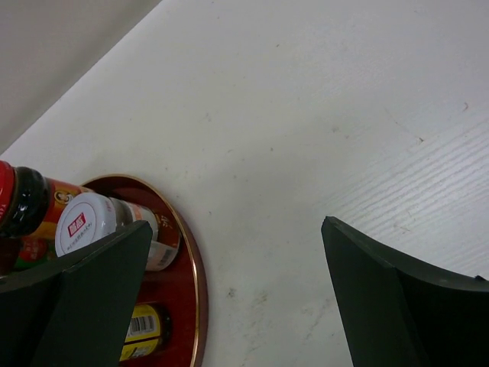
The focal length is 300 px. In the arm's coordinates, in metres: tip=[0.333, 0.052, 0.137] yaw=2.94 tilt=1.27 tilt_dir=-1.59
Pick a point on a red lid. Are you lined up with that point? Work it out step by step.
Red lid: at (8, 176)
Where the gripper would land if lowered vertically: (311, 251)
Offset right in the picture ≈ -0.204 m
Offset up in the picture ≈ 0.061 m
Picture right, in the arm's axes = (cos(yaw), sin(yaw)) = (cos(2.94), sin(2.94)) = (-0.980, 0.200)
Picture up, in the arm's axes = (-sin(yaw), cos(yaw)) = (-0.200, -0.980)
Move = offset right × picture right + offset up × picture up = -0.204 × (-0.980, 0.200) + 0.061 × (-0.200, -0.980) = (0.188, -0.101) m
Target = tip + move = (0.333, 0.052) + (0.188, -0.101) = (0.521, -0.049) m
Length of the move = √(0.188² + (-0.101)²) = 0.213 m
Lined up (within 0.02 m)? 0.213 ≥ 0.02, so no
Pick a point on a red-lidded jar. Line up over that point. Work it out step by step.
Red-lidded jar: at (34, 200)
Where the gripper would land if lowered vertically: (311, 251)
Offset right in the picture ≈ -0.203 m
Offset up in the picture ≈ 0.046 m
Picture right, in the arm's axes = (cos(yaw), sin(yaw)) = (cos(2.94), sin(2.94)) = (-0.980, 0.200)
Picture up, in the arm's axes = (-sin(yaw), cos(yaw)) = (-0.200, -0.980)
Move = offset right × picture right + offset up × picture up = -0.203 × (-0.980, 0.200) + 0.046 × (-0.200, -0.980) = (0.190, -0.086) m
Target = tip + move = (0.333, 0.052) + (0.190, -0.086) = (0.523, -0.034) m
Length of the move = √(0.190² + (-0.086)²) = 0.209 m
Lined up before moving (within 0.02 m)? 0.209 ≥ 0.02, so no
